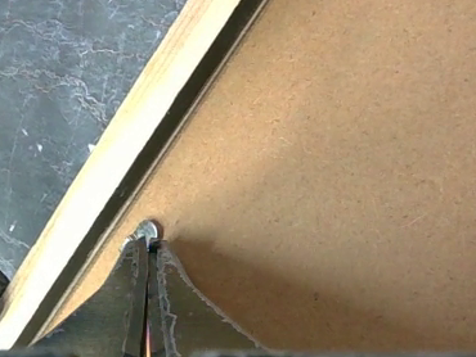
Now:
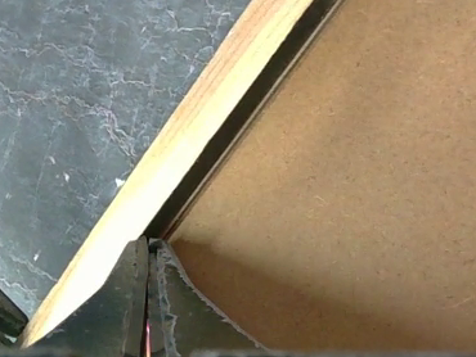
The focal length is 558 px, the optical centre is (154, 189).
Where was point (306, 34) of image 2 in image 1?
out of view
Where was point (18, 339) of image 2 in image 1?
out of view
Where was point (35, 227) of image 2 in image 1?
[10, 199]
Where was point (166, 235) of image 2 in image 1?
[137, 195]
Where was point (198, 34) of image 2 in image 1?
[163, 0]
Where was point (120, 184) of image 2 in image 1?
[92, 148]
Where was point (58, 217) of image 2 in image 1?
[33, 187]
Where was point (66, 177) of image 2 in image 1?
[39, 148]
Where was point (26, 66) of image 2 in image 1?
out of view
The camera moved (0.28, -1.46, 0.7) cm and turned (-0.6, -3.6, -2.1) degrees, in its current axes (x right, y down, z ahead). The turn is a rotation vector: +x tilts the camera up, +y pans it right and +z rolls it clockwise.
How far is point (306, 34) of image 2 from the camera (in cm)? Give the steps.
Same point in image 1: out of view, so can't triangulate
Depth by eye: about 13.3 cm
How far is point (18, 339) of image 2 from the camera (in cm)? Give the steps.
Same point in image 1: out of view, so can't triangulate
Depth by eye: about 17.6 cm
